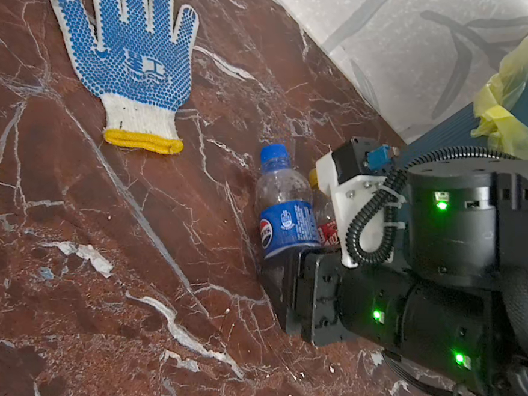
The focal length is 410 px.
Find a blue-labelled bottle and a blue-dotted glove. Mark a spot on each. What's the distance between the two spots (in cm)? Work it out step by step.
Blue-labelled bottle: at (287, 222), depth ≈ 39.2 cm
Blue-dotted glove: at (131, 64), depth ≈ 39.9 cm
Gap across the image ≈ 21.1 cm
Depth gap = 39.9 − 39.2 = 0.7 cm
Straight-line distance = √(gap across the image² + depth gap²) = √(21.1² + 0.7²) = 21.1 cm
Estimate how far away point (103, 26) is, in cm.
39.5
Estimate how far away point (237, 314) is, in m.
0.382
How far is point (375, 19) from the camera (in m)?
0.617
